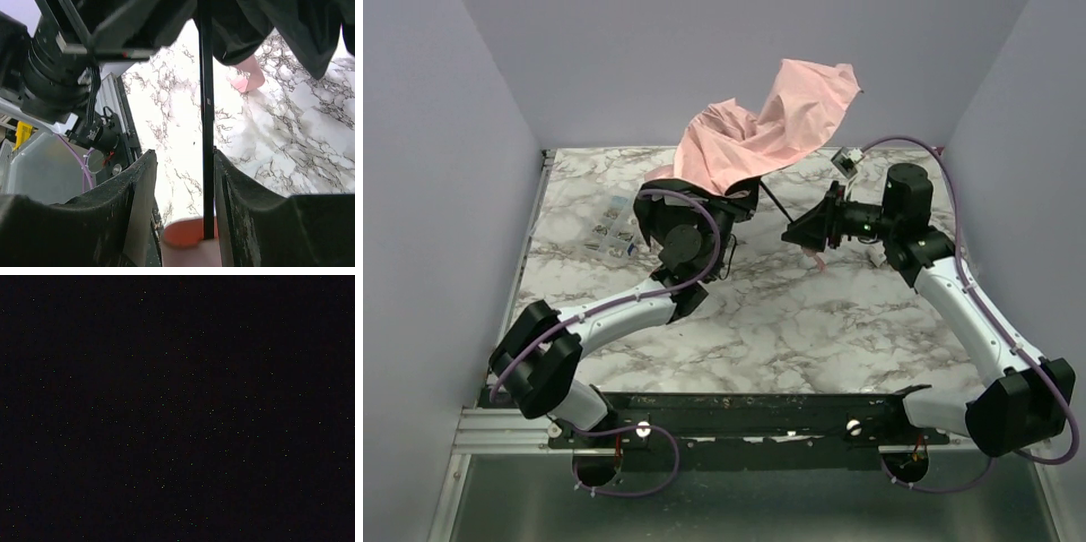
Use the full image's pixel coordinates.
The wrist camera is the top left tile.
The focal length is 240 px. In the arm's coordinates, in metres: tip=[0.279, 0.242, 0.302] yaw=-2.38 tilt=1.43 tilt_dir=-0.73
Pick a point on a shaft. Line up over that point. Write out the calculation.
Shaft: at (205, 99)
Going straight down, the gripper lands at: (278, 219)
Offset right in the picture ~ 0.027 m (as if seen from straight overhead; perspective puts the point's pixel left of the landing spot)
Offset up in the picture ~ 0.018 m
Picture right, in the arm's axes = (cos(yaw), sin(yaw)) = (cos(-2.38), sin(-2.38)) = (-0.724, -0.690)
Picture up, in the arm's axes = (-sin(yaw), cos(yaw)) = (0.690, -0.724)
Move = offset right * picture right + offset up * picture up = 0.027 * (-0.724, -0.690) + 0.018 * (0.690, -0.724) = (-0.007, -0.032) m
Goal = tip + move = (0.279, 0.242) + (-0.007, -0.032) = (0.272, 0.210) m
Length of the move = sqrt((-0.007)**2 + (-0.032)**2) = 0.033 m
Lined up before the move (within 0.02 m)? 0.033 >= 0.02, so no
